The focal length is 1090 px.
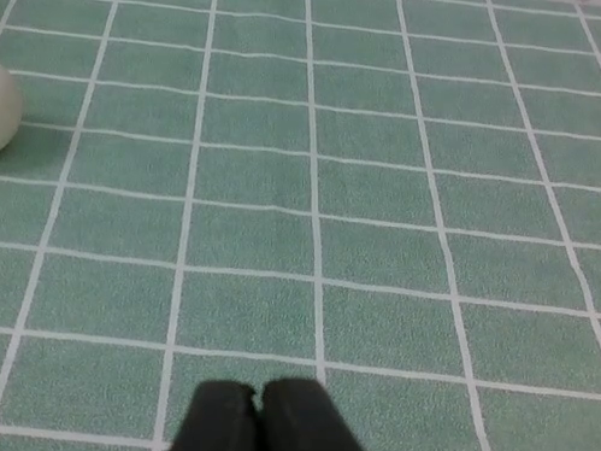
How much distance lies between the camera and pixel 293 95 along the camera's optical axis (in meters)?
0.486

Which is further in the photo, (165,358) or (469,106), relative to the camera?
(469,106)

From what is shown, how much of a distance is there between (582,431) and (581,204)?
0.419 feet

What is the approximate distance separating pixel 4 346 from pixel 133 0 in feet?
0.835

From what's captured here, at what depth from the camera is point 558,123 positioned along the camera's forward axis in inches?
19.62

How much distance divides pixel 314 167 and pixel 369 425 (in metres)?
0.138

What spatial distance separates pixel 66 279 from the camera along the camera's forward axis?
1.198 feet

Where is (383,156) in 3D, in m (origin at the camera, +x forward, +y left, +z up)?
(0.457, -0.034, 0.029)

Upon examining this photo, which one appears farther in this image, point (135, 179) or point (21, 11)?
point (21, 11)

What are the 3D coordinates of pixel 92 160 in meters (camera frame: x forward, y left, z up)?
(0.423, 0.082, 0.025)

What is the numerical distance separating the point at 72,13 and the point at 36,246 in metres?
0.181

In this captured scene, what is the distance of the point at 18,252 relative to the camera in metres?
0.372

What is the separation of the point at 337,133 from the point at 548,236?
98mm

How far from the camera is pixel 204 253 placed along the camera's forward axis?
387 millimetres

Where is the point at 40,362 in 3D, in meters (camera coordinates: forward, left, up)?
(0.333, 0.080, -0.042)

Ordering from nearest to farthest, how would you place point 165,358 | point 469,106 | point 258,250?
1. point 165,358
2. point 258,250
3. point 469,106

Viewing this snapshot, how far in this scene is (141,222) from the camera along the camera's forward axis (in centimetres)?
39.6

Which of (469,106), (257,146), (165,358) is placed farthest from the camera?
(469,106)

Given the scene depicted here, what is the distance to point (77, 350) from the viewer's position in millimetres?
340

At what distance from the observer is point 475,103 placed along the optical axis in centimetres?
50.3

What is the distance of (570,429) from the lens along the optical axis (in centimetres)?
34.5
